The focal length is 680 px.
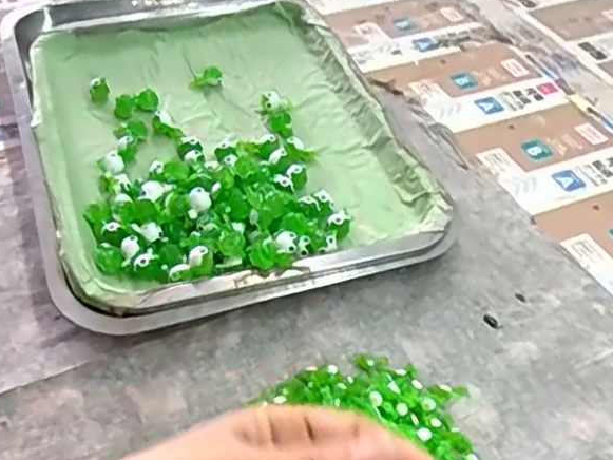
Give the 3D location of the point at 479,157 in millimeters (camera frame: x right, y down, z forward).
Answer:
(130, -55, 529)

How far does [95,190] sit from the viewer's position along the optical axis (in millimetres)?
444

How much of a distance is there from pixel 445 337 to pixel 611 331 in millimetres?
104

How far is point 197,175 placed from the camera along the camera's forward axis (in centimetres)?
43.4

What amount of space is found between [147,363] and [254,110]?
229 millimetres

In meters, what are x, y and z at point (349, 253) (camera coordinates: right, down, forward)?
(0.025, 0.014, 0.408)

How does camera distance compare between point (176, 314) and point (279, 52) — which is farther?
point (279, 52)

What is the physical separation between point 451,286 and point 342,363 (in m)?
0.092

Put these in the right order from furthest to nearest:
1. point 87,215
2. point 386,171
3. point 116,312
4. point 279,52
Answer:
point 279,52 > point 386,171 > point 87,215 > point 116,312

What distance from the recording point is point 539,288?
44.5cm

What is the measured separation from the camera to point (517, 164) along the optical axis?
0.531m

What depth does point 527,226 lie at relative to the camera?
1.593ft

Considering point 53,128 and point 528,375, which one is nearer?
point 528,375

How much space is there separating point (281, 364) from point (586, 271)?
216mm

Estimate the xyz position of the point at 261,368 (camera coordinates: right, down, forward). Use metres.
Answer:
(-0.026, 0.079, 0.383)

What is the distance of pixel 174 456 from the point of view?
0.786 feet

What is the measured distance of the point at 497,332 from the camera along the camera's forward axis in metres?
0.418

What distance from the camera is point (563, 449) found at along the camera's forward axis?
0.369 metres

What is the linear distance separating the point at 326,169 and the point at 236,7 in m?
0.204

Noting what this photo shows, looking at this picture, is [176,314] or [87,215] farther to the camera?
[87,215]

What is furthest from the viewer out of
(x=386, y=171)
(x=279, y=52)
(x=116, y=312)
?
(x=279, y=52)

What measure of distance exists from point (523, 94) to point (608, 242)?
16.4cm

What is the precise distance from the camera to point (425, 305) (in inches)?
16.73
